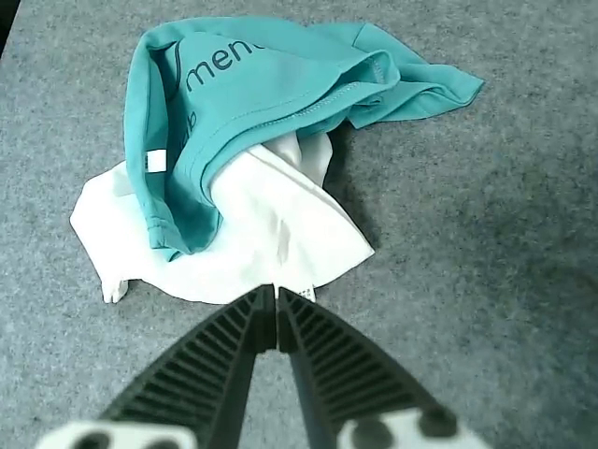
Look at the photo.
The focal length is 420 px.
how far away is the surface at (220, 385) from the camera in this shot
About 90 millimetres from the camera.

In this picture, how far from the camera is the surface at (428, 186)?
Close to 298 millimetres.

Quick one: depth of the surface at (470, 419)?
That's 260 millimetres.

